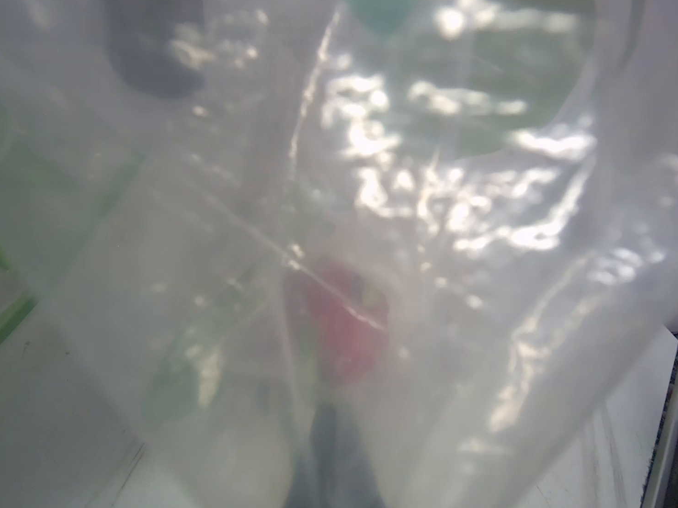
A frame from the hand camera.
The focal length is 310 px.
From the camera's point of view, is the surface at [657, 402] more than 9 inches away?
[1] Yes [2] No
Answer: [1] Yes
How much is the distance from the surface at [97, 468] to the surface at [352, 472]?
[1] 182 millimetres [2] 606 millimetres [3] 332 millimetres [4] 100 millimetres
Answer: [1] 182 millimetres
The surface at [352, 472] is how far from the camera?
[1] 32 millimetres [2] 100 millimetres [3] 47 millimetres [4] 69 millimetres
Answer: [2] 100 millimetres
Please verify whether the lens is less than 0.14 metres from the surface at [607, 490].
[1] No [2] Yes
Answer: [1] No
